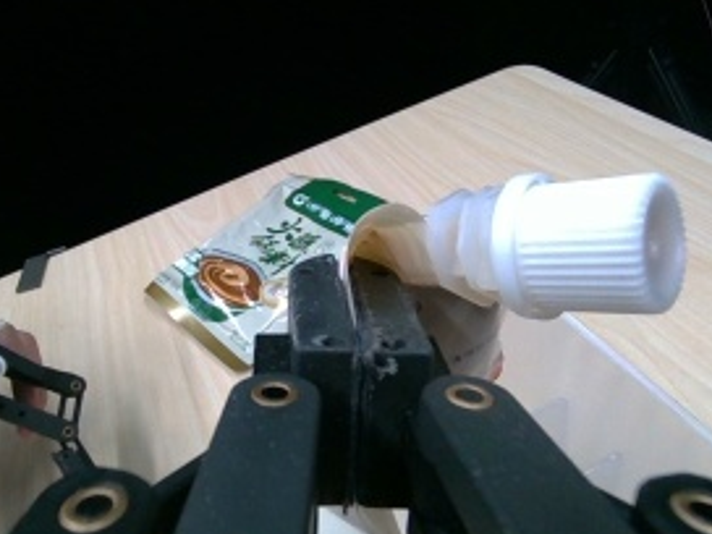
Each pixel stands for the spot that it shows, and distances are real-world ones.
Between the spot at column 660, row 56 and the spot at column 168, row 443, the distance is 140.2 cm.
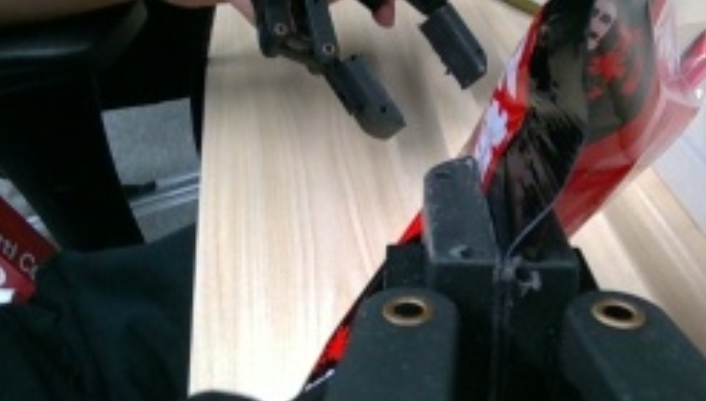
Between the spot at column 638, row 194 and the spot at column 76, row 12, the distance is 33.9 cm.
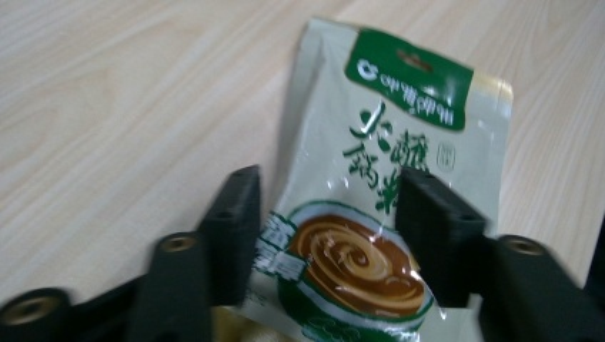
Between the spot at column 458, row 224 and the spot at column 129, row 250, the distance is 12.4 cm.
